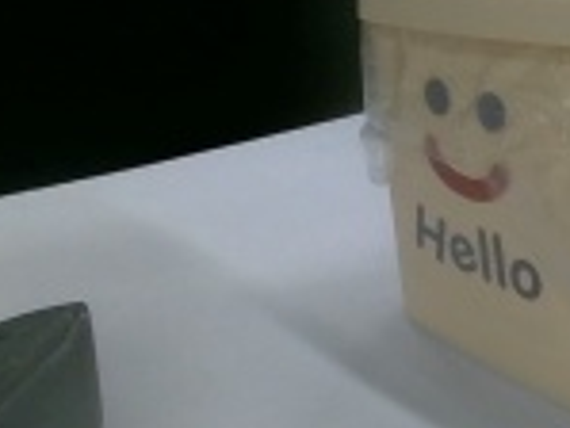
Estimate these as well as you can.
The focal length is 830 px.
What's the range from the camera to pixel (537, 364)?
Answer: 11.5 inches
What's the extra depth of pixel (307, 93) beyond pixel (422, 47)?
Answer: 35.1 inches
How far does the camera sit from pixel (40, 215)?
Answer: 21.9 inches
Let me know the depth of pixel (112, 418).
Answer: 12.7 inches
